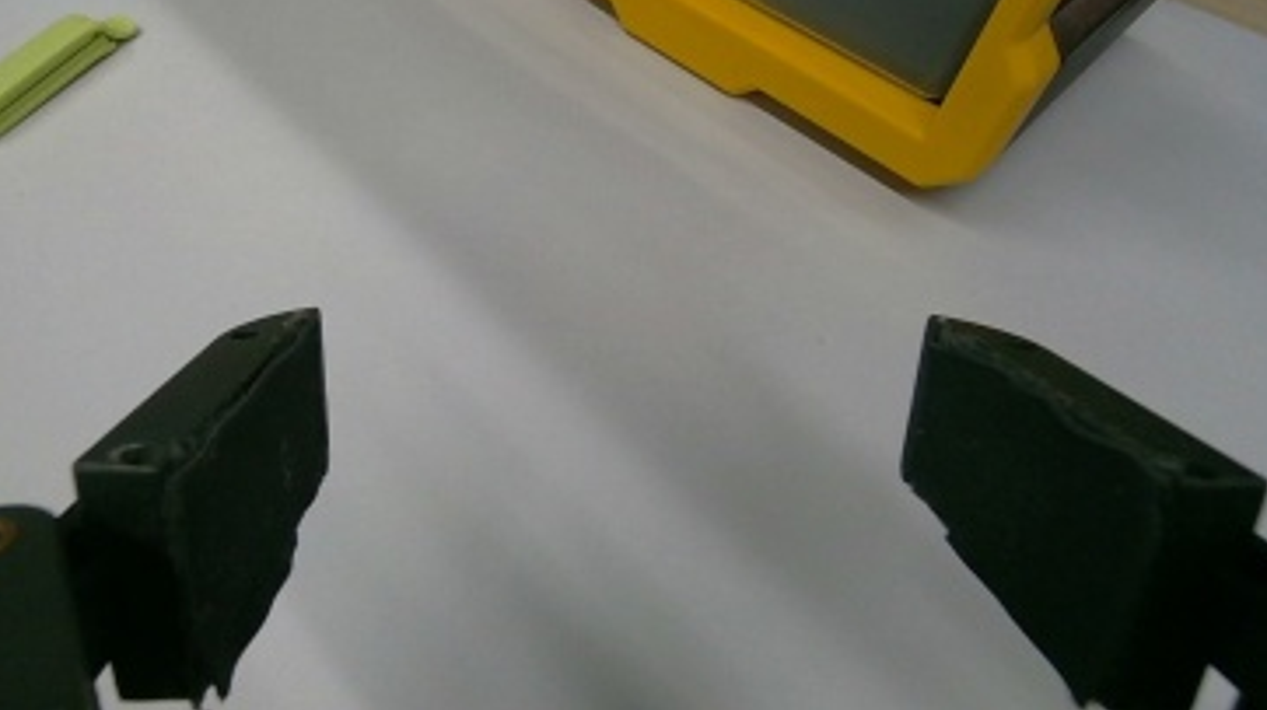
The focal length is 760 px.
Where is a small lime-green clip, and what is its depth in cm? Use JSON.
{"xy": [75, 40], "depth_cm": 24.4}
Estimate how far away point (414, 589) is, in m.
0.157
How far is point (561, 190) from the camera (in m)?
0.225
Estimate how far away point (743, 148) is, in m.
0.237
